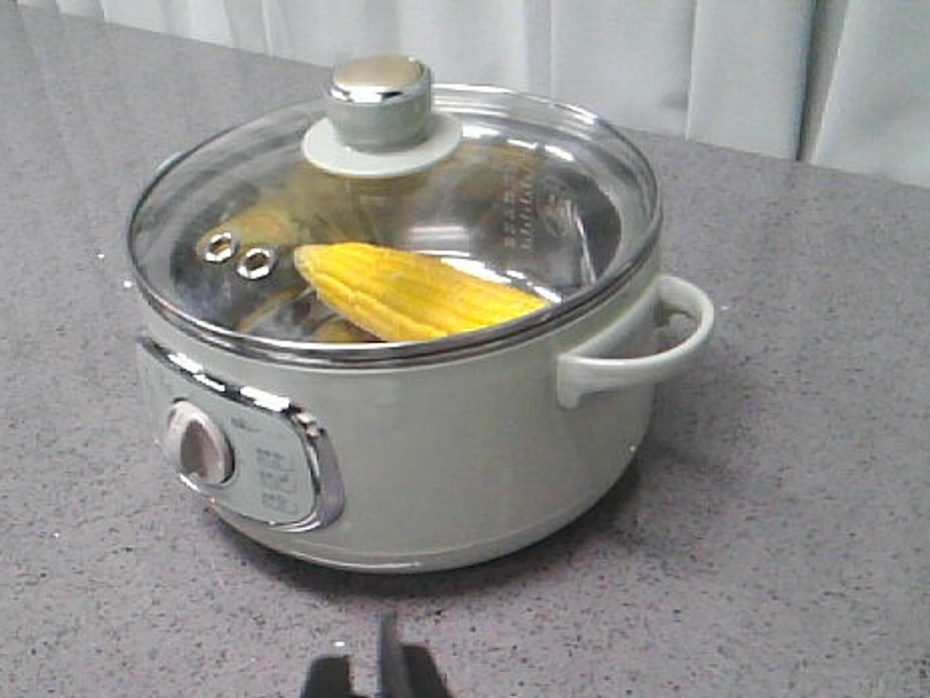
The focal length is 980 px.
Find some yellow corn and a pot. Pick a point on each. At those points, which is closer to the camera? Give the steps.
Yellow corn: at (403, 295), depth ≈ 47.6 cm
Pot: at (357, 452), depth ≈ 38.2 cm
Depths: 38.2 < 47.6
Closer to the camera: pot
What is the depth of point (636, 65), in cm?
74.4
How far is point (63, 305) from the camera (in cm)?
67.4
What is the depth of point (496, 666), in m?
0.418
